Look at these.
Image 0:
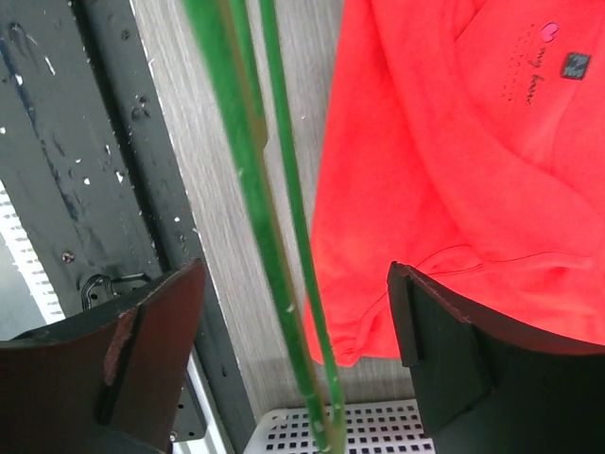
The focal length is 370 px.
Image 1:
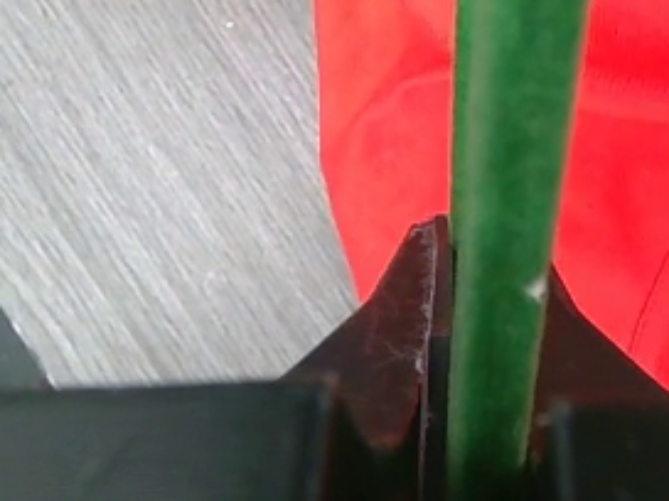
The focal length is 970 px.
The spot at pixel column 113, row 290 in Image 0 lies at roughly 33.6 centimetres from the camera.
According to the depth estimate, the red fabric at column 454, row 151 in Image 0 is 27.4 centimetres from the camera.
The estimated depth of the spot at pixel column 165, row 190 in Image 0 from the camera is 32.7 centimetres.
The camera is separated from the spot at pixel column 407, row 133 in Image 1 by 28.2 centimetres.
